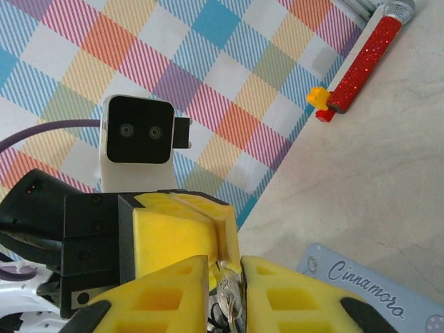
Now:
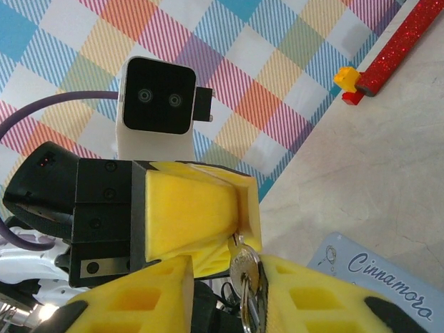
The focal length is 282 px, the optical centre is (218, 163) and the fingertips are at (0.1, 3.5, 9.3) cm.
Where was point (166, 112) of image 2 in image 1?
[147, 144]
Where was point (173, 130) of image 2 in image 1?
[154, 160]
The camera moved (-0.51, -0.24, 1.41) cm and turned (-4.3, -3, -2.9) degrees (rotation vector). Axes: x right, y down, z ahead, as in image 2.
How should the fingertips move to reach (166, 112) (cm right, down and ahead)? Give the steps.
Match in image 1: (147, 144)
Lens distortion: small
Without the rotation = (147, 144) rotated by (4.3, 3, 2.9) degrees = (164, 120)
Disparity in y = 120 − 112 = 8 px, too small to triangulate
Estimated depth ≈ 17.2 cm
Right of the camera = (x − centre x) × depth ÷ focal length = (166 − 218) × 17.2 ÷ 282 = -3.2 cm
Down from the camera = (y − centre y) × depth ÷ focal length = (112 − 163) × 17.2 ÷ 282 = -3.1 cm
Offset = (right, down, depth) − fingertips = (-3.2, -3.1, 17.2) − (0.1, 3.5, 9.3) = (-3.3, -6.6, 7.9) cm
Between the fingers? no
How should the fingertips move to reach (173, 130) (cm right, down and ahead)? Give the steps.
Match in image 1: (154, 160)
Lens distortion: small
Without the rotation = (154, 160) rotated by (4.3, 3, 2.9) degrees = (170, 136)
Disparity in y = 136 − 130 = 6 px, too small to triangulate
Estimated depth ≈ 17.7 cm
Right of the camera = (x − centre x) × depth ÷ focal length = (173 − 218) × 17.7 ÷ 282 = -2.8 cm
Down from the camera = (y − centre y) × depth ÷ focal length = (130 − 163) × 17.7 ÷ 282 = -2.1 cm
Offset = (right, down, depth) − fingertips = (-2.8, -2.1, 17.7) − (0.1, 3.5, 9.3) = (-2.9, -5.6, 8.4) cm
Between the fingers? no
